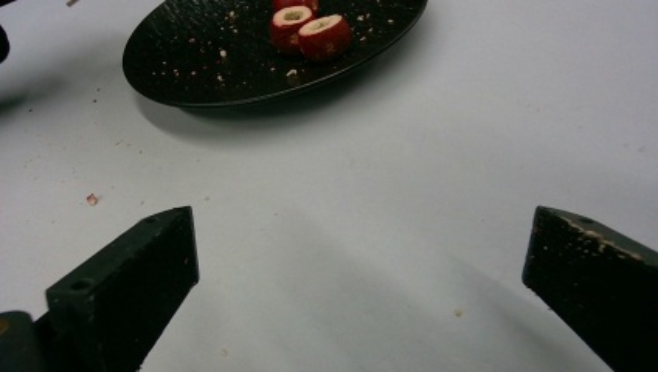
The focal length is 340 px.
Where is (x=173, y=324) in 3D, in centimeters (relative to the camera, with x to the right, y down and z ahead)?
(-5.9, 5.3, 12.7)

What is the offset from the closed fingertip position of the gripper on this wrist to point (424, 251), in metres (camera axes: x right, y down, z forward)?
(0.027, 0.018, 0.014)

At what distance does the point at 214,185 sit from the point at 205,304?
6.0cm

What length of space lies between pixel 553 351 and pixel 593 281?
44 millimetres

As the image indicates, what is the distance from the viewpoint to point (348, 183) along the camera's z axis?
0.501 feet

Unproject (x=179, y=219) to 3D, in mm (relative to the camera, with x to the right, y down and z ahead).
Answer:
(-37, 8, 83)

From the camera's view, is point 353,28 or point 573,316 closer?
point 573,316

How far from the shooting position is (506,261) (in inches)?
4.68

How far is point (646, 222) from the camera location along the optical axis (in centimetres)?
11.8

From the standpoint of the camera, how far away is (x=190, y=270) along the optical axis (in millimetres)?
87

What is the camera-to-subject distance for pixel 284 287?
0.13 m

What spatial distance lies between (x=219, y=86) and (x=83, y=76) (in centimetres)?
15.6

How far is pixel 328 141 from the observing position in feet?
0.56

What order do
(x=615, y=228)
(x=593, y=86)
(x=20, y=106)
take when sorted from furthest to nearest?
(x=20, y=106), (x=593, y=86), (x=615, y=228)

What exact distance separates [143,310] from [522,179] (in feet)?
0.46

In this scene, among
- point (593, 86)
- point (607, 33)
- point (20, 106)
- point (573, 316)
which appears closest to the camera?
point (573, 316)

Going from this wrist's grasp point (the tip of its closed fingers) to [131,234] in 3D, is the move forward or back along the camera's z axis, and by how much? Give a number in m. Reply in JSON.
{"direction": "back", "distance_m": 0.039}

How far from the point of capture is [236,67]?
0.688ft

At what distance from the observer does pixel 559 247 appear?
3.02 inches

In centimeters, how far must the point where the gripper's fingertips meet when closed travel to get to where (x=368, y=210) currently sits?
3.1

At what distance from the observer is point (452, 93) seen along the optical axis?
0.580 ft

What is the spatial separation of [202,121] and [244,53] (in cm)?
5.6

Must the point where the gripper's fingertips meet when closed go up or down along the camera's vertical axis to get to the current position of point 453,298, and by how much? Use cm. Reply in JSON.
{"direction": "down", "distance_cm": 3.2}

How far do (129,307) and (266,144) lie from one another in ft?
0.41

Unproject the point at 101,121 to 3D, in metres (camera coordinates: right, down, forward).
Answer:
(-0.149, -0.042, 0.221)

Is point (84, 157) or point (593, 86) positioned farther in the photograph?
point (84, 157)

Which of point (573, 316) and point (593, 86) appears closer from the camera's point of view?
point (573, 316)
